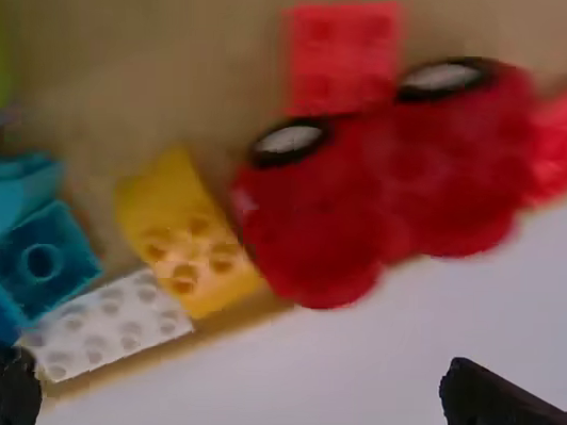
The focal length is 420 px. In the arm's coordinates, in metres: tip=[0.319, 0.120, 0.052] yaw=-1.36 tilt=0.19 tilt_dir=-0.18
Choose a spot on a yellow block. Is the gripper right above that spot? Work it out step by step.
Yellow block: at (187, 232)
Spot straight below the gripper: (224, 278)
Gap right in the image ≈ -0.013 m
Gap up in the image ≈ 0.018 m
Image right, in the arm's axes = (cos(yaw), sin(yaw)) = (cos(-1.36), sin(-1.36)) = (0.209, -0.978)
Image up, in the arm's axes = (-sin(yaw), cos(yaw)) = (0.978, 0.209)
Move = gap right * image right + gap up * image up = -0.013 * (0.209, -0.978) + 0.018 * (0.978, 0.209) = (0.015, 0.016) m
Target = tip + move = (0.319, 0.120) + (0.015, 0.016) = (0.334, 0.136) m
Distance to move = sqrt(0.015^2 + 0.016^2) = 0.022 m
Lined up (within 0.02 m)? 0.022 >= 0.02, so no
